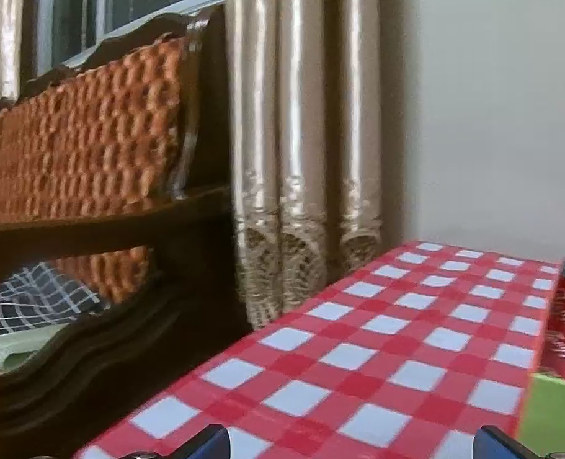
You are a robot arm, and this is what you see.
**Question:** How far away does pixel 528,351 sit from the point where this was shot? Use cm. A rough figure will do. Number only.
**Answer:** 32

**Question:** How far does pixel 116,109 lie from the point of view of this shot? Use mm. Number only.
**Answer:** 845

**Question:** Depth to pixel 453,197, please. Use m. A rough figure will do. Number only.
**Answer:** 0.66

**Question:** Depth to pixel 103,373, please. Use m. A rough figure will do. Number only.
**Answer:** 0.60

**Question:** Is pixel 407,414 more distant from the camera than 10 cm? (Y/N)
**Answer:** Y.

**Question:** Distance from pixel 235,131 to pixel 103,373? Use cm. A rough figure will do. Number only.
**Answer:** 40

